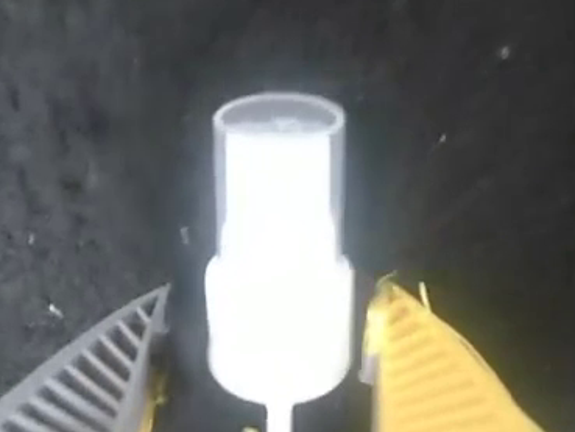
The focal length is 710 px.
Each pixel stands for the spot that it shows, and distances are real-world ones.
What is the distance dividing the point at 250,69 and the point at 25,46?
0.111ft

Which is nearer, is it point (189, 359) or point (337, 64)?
point (337, 64)

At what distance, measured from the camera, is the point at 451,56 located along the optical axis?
0.353ft

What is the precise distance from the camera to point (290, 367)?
0.111 meters

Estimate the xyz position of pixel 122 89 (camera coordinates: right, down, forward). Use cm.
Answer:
(-2.6, -2.0, 10.9)

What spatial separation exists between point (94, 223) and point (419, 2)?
6.4 centimetres

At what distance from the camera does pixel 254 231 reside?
0.337ft

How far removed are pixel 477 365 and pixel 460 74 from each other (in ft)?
0.144

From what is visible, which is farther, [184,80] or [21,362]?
[21,362]

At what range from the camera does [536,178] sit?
0.389 ft

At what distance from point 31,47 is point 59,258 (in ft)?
0.126

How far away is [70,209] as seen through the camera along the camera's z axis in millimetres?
120

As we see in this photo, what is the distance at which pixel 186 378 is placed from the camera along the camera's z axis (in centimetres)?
13.9

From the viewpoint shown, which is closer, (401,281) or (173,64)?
(173,64)

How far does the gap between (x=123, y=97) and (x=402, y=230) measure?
52mm

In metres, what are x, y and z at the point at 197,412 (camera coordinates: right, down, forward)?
(-0.018, 0.040, 0.144)

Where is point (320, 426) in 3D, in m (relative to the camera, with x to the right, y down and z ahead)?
(0.007, 0.043, 0.147)

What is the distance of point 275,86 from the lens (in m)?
0.109

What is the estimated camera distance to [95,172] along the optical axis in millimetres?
116

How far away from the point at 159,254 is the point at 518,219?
6.2cm

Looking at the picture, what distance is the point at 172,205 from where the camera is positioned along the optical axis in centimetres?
11.9
